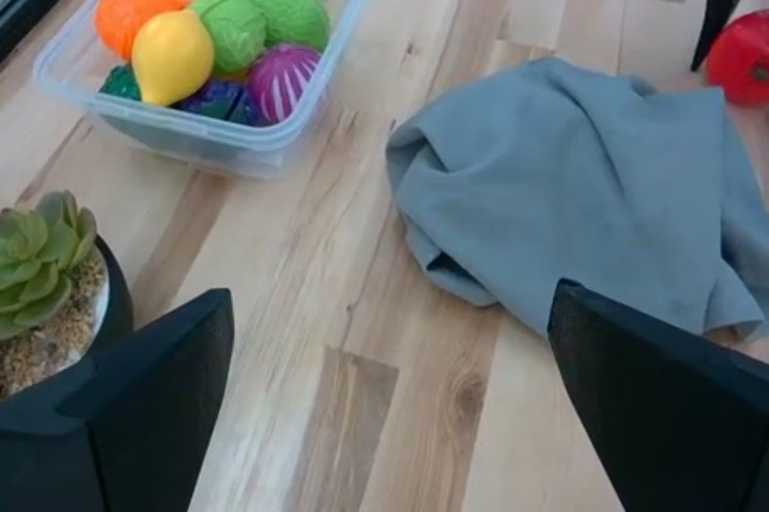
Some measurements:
Is the green ball at pixel (301, 26) left or right of the robot hand?
Answer: left
How far does the TCP still need to travel forward to reach the level of the green ball at pixel (301, 26) (inches)? Number only.
Answer: 11.1
Up or down, going by the wrist camera, to point the end effector at the green ball at pixel (301, 26)?
Answer: up
Robot, how far forward along the tool axis is the grey cloth at pixel (574, 176) from your fingertips (inches)? Number only.
Answer: 7.1
How far would my fingertips travel in a straight line to get to the red toy apple at pixel (764, 56) (inches)? Number only.
Answer: 14.0
Left/right offset of the grey cloth at pixel (574, 176) with respect to the end effector (inches)?
Answer: 4.5 right
